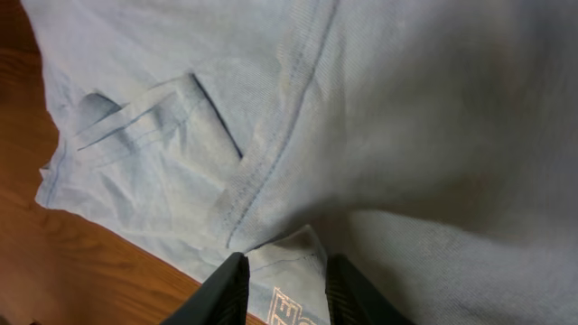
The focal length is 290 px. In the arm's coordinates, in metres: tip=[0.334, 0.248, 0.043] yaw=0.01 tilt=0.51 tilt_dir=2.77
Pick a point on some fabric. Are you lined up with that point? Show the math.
Fabric: pixel (293, 131)
Going straight down, the gripper lands at: (335, 213)
Offset right in the image ≈ -0.019 m
Offset up in the image ≈ 0.038 m
Image right, in the arm's axes = (cos(yaw), sin(yaw)) = (cos(0.01), sin(0.01)) = (1.000, 0.010)
Image up, in the arm's axes = (-sin(yaw), cos(yaw)) = (-0.010, 1.000)
Move = offset right × image right + offset up × image up = -0.019 × (1.000, 0.010) + 0.038 × (-0.010, 1.000) = (-0.019, 0.038) m
Goal = tip + move = (0.334, 0.248) + (-0.019, 0.038) = (0.315, 0.286) m
Distance to move = √((-0.019)² + 0.038²) = 0.042 m
Lined up (within 0.02 m)? 0.042 ≥ 0.02, so no
